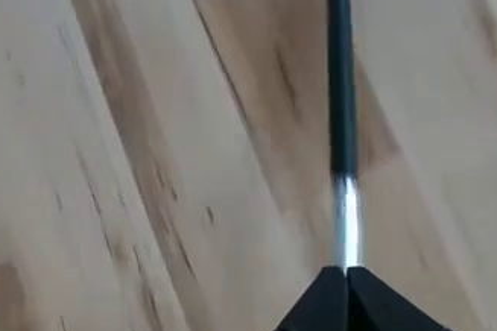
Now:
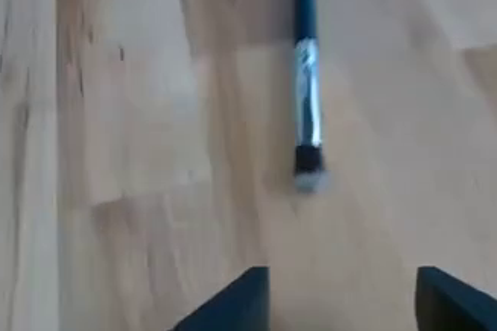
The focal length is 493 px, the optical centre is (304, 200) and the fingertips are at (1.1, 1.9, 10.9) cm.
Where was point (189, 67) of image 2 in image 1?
[280, 223]
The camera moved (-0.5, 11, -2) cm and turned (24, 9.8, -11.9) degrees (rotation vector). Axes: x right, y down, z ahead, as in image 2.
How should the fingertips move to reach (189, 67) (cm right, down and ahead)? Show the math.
Match in image 1: (280, 223)
Lens distortion: small
With the camera's turn undone = (280, 223) rotated by (-24, -9.8, 11.9) degrees = (157, 434)
Parallax in y = 434 − 67 = 367 px
Pixels from centre = 434 − 200 = 234 px
Depth = (focal length × move down − pixels from centre × move ahead) / parallax = (493 × 11 − 234 × (-2)) / 367 = (5423 − (-468)) / 367 = 5891 / 367 = 16.1 cm
Right of the camera = (x − centre x) × depth / focal length = (189 − 304) × 16.1 / 493 = -3.8 cm
Down from the camera = (y − centre y) × depth / focal length = (67 − 200) × 16.1 / 493 = -4.3 cm
From the fingertips = (right, down, depth) − fingertips = (-3.8, -4.3, 16.1) − (1.1, 1.9, 10.9) = (-4.9, -6.2, 5.2) cm
Between the fingers? no
